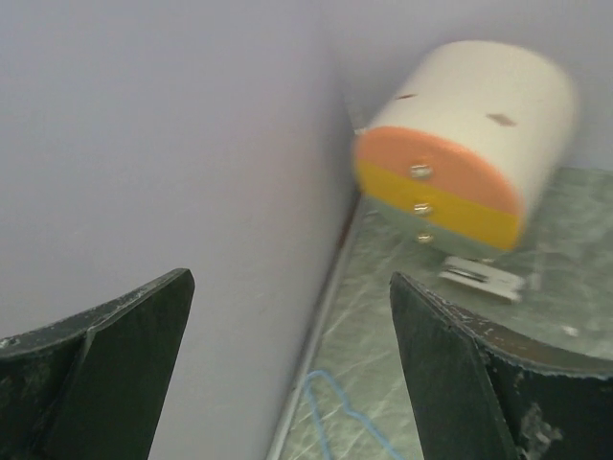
Any idea how wide the small white clip at (501,283) is, in centimeters? Answer in JSON.
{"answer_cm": 3.7}
The round box at (458,157): how wide, in centimeters? Answer in JSON.
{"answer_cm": 21.3}
What is the distance between the camera and the small white clip at (501,283), in centimeters? Answer in JSON.
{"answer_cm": 51.8}
